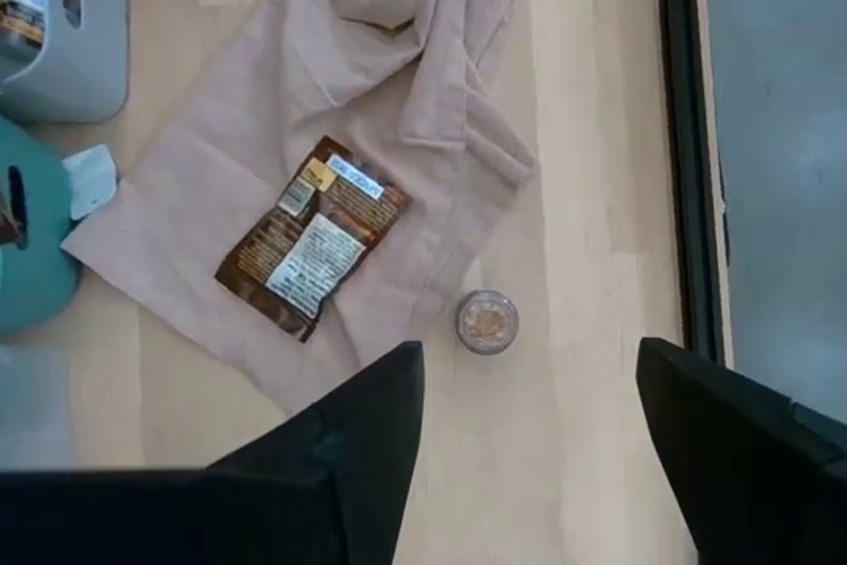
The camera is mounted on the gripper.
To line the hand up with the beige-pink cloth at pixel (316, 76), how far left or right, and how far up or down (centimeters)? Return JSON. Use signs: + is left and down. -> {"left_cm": 12.0, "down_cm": -6.5}
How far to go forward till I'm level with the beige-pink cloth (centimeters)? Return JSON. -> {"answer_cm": 27.3}
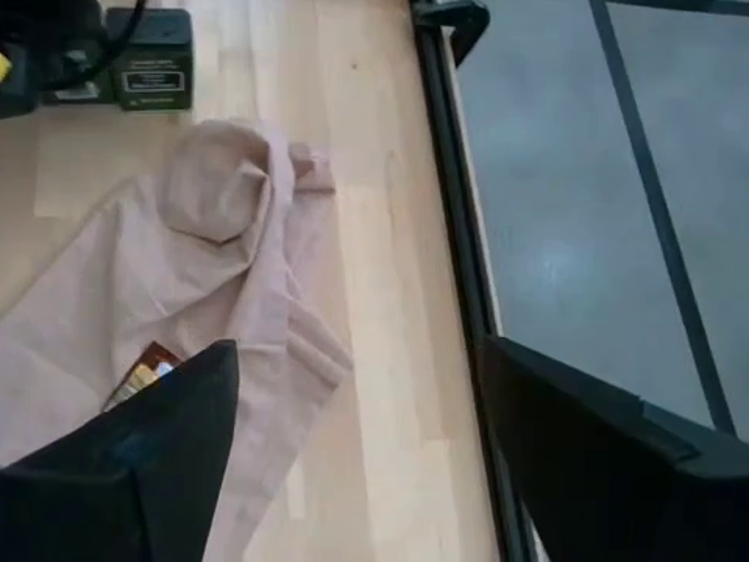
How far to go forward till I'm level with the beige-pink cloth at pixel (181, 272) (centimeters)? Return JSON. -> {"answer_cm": 25.8}
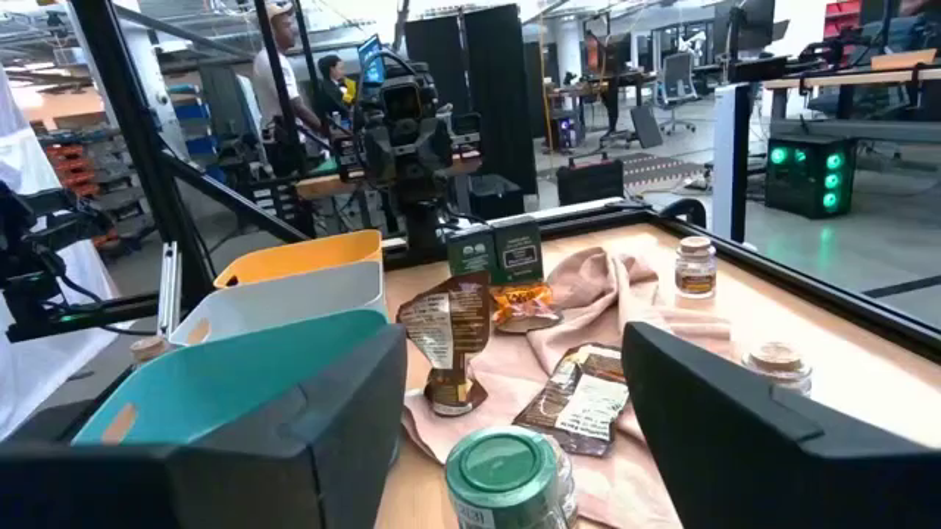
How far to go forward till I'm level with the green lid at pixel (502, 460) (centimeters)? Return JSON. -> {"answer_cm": 5.1}
